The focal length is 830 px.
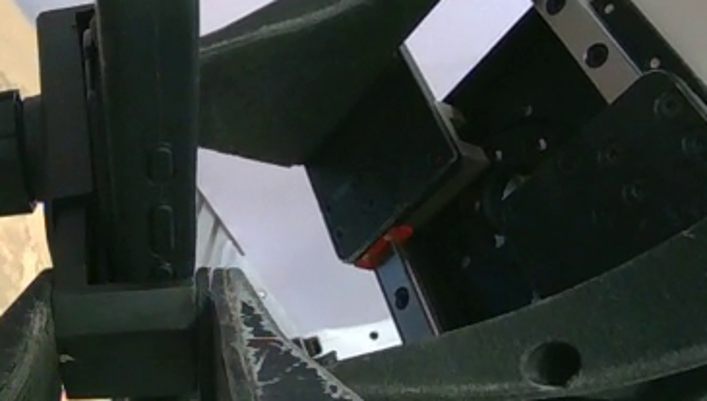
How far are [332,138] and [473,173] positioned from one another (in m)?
0.049

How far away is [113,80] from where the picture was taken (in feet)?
0.367

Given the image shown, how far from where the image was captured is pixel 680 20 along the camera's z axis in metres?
0.191

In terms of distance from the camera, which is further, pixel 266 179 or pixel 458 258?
pixel 266 179

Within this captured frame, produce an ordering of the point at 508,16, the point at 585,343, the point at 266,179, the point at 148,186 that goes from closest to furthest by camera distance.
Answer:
1. the point at 148,186
2. the point at 585,343
3. the point at 508,16
4. the point at 266,179

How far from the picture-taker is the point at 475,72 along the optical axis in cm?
23.1

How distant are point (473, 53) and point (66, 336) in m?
0.673

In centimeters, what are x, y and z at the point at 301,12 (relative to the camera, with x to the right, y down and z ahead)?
(-1.4, -4.9, 21.7)

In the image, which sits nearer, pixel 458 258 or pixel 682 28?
pixel 682 28

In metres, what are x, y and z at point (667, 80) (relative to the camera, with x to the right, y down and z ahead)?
(0.061, -0.024, 0.178)

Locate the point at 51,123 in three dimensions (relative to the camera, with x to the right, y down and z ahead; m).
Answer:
(-0.060, -0.015, 0.156)

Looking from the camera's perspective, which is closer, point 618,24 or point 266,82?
point 618,24

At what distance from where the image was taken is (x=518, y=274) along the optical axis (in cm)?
20.3

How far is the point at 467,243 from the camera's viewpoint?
217 mm

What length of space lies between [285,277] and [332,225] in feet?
2.126

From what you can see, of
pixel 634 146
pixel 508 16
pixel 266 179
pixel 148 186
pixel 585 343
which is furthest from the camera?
pixel 266 179

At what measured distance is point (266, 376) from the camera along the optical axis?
9.9 cm

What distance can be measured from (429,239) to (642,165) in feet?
0.206

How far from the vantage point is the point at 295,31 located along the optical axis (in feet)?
0.703

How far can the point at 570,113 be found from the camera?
0.676 ft

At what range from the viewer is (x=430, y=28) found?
29.02 inches

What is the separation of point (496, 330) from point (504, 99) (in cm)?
7.8

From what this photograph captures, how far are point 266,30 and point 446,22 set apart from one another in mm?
543
